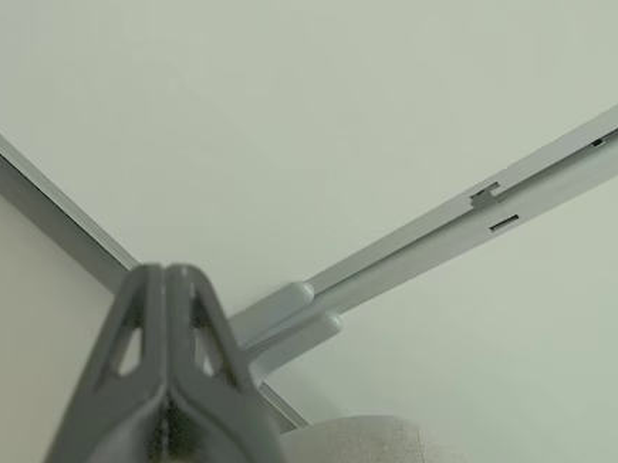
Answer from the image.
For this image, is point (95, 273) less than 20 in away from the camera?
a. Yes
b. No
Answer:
b.
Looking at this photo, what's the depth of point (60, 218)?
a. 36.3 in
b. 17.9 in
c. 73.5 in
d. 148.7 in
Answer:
a.
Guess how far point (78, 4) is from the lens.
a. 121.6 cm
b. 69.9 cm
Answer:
b.
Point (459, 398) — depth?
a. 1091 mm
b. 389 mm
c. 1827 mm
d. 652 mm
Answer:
a.
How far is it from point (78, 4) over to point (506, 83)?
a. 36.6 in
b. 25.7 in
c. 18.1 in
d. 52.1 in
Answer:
c.
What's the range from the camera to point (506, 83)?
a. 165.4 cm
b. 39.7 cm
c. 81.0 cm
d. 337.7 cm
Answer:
c.
